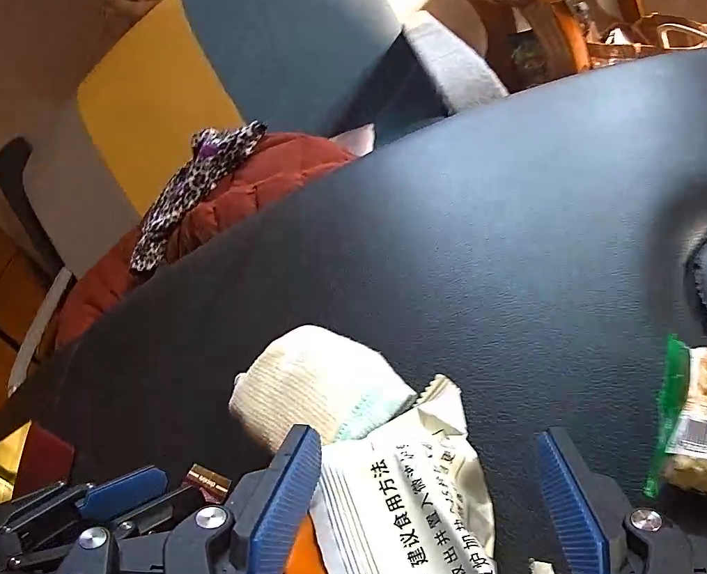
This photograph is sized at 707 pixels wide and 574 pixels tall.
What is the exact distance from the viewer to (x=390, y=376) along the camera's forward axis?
177mm

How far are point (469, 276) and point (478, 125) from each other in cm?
16.3

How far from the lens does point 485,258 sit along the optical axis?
0.22 meters

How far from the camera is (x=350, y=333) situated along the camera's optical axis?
23.6cm

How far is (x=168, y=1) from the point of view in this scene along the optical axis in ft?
2.40

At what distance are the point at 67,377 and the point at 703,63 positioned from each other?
77.7 centimetres

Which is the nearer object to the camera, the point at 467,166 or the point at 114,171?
the point at 467,166

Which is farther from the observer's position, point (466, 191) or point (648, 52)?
point (648, 52)

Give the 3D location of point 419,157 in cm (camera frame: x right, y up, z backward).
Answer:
(5.0, 10.3, -32.5)

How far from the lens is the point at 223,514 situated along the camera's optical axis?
76 millimetres

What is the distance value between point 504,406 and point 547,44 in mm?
674

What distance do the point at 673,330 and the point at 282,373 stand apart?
16.8cm

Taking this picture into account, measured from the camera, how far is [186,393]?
0.935 feet

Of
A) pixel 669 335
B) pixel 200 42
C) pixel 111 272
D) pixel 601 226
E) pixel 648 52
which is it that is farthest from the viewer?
pixel 111 272

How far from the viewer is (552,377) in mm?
158

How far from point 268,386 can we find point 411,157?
8.75 inches

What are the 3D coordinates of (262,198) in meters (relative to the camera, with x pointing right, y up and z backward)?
(-0.116, 0.110, -0.523)

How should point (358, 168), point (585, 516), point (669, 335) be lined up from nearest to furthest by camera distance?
1. point (585, 516)
2. point (669, 335)
3. point (358, 168)

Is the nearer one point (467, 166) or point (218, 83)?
point (467, 166)

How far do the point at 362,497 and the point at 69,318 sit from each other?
0.97 meters

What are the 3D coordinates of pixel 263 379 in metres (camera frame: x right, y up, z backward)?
(-0.041, -0.041, -0.186)

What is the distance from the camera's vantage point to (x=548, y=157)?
0.25m

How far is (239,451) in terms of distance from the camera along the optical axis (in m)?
0.22
